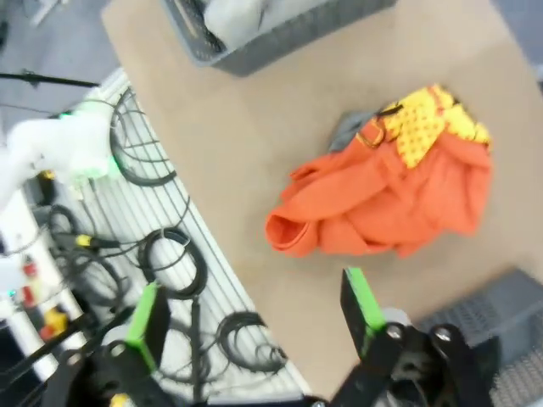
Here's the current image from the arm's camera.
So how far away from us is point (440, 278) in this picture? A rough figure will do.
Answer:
0.42 m
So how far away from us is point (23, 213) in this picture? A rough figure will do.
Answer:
0.74 m
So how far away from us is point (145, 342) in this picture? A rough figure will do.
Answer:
0.10 m
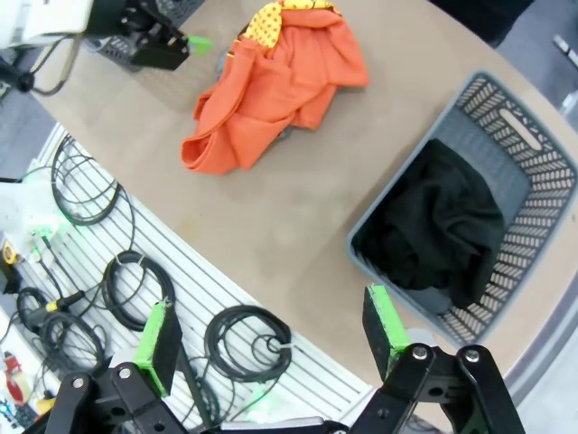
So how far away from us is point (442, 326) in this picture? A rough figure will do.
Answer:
0.39 m
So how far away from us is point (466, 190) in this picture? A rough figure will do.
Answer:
0.36 m
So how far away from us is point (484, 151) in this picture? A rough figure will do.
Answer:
0.45 m
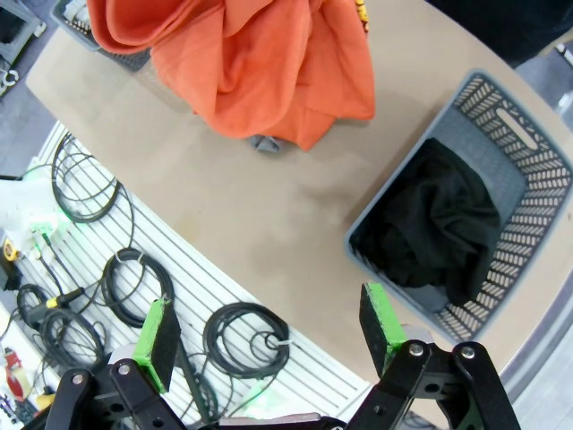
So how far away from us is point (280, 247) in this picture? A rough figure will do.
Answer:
0.49 m
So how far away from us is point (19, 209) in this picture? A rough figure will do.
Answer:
0.57 m
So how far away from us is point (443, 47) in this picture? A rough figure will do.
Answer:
0.45 m
